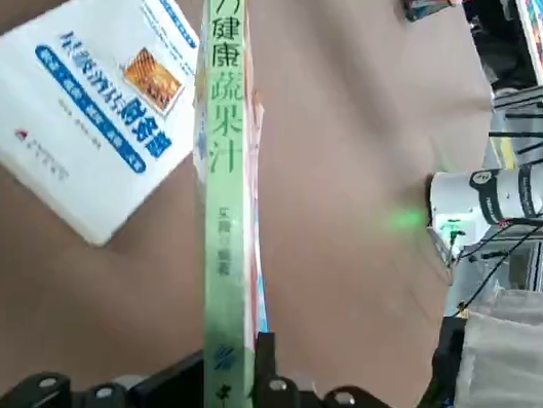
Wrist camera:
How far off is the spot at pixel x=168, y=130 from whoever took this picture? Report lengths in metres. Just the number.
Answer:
0.406
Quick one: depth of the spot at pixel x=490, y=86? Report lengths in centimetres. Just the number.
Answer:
139.9
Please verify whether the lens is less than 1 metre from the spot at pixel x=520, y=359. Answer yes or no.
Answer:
no
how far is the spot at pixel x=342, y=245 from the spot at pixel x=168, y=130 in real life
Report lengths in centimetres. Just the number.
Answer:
38.9
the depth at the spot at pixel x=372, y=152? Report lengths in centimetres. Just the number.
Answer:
78.8
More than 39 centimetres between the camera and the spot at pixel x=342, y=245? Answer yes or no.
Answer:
yes
